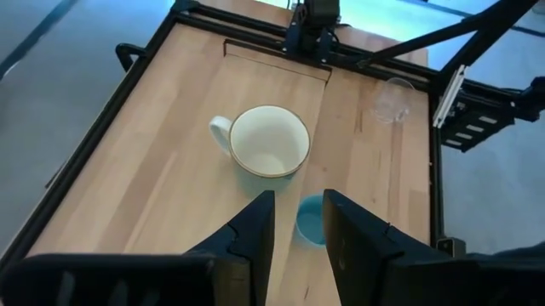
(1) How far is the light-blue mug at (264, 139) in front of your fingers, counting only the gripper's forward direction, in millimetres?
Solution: 210 mm
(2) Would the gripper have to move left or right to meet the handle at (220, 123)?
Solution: left
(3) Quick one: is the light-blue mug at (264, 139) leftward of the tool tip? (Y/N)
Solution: Y
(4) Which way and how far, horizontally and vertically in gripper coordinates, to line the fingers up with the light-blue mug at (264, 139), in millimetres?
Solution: 23 mm left; 37 mm down
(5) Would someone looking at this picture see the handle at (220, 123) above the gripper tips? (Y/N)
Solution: Y
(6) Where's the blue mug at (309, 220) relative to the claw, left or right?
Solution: right
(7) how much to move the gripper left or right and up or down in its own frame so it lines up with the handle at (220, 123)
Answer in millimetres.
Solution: 80 mm left; 25 mm down
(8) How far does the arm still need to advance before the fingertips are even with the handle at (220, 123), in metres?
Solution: 0.243 m
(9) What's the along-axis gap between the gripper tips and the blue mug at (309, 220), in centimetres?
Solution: 32.8 cm
